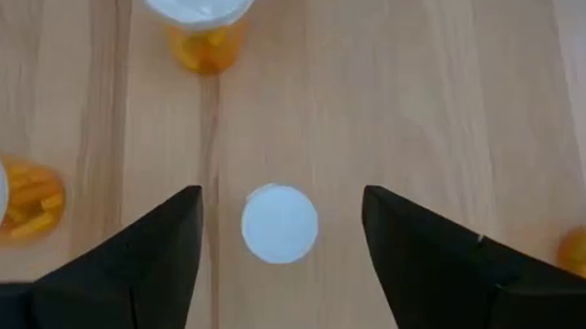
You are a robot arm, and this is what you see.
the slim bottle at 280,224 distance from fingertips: 2.9 cm
